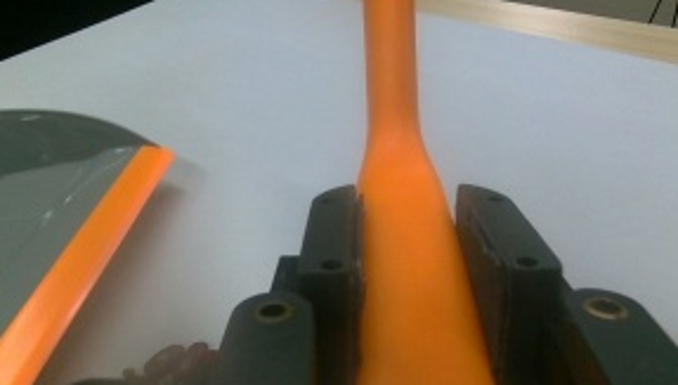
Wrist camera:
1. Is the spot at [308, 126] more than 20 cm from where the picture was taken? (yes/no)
Yes.
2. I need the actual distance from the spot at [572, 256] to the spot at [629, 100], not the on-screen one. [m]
The vector from the spot at [572, 256] to the spot at [629, 100] has a length of 0.129 m.
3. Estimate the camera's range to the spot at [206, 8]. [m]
The z-distance from the camera to the spot at [206, 8] is 0.495 m.
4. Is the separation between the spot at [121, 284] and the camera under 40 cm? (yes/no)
Yes.
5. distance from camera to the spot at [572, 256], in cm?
The camera sees the spot at [572, 256] at a depth of 19.7 cm.
